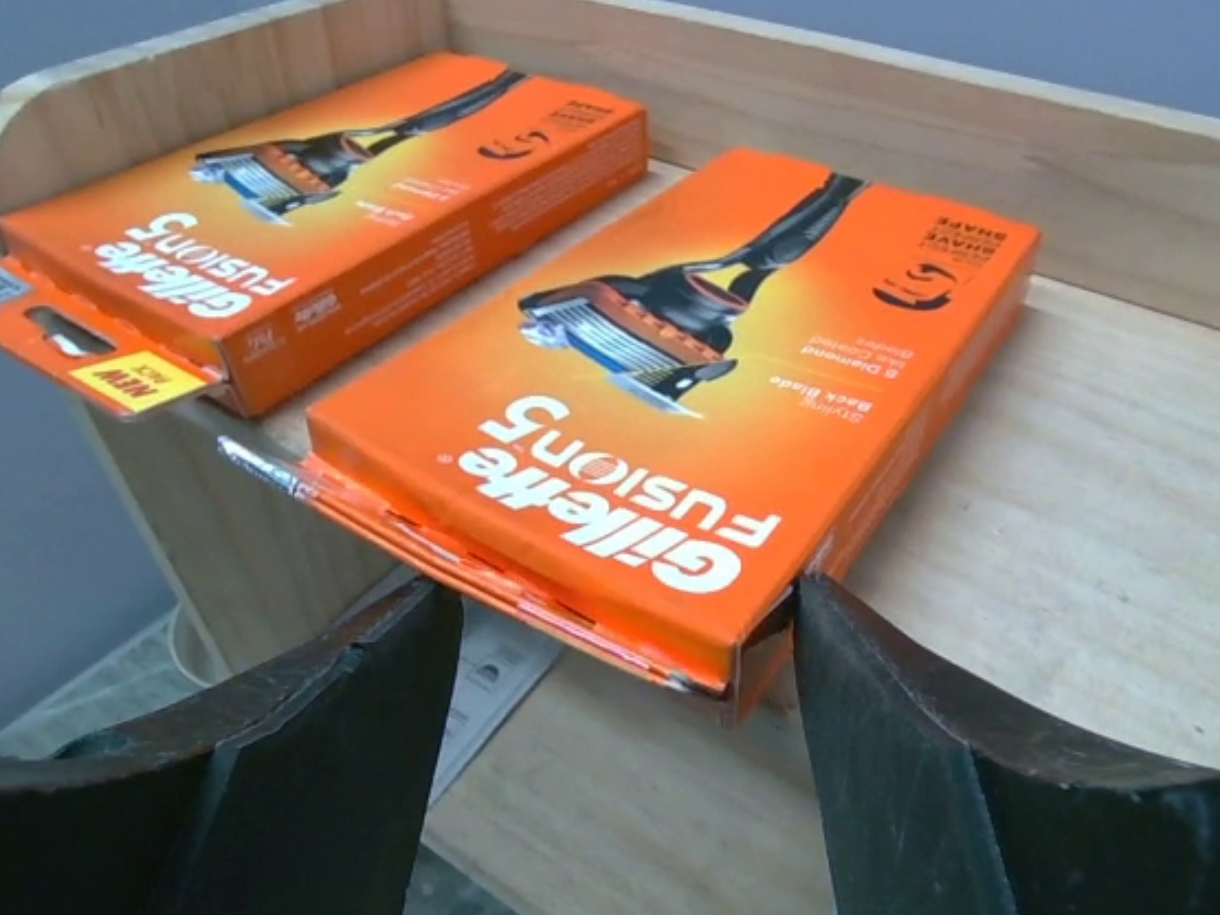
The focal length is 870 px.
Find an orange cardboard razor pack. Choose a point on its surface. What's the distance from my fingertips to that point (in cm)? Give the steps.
Where the fingertips would meet: at (620, 591), depth: about 14.9 cm
Orange cardboard razor pack: at (242, 262), depth: about 22.4 cm
Forward = object depth - fingertip depth = 22.4 - 14.9 = 7.5 cm
Right of the fingertips: about -10.1 cm
Down from the fingertips: about -7.6 cm
Total distance = sqrt(forward^2 + right^2 + down^2) = sqrt(7.5^2 + (-10.1)^2 + (-7.6)^2) = 14.7 cm
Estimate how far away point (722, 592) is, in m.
0.140
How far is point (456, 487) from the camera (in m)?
0.158
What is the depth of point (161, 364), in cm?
20.6
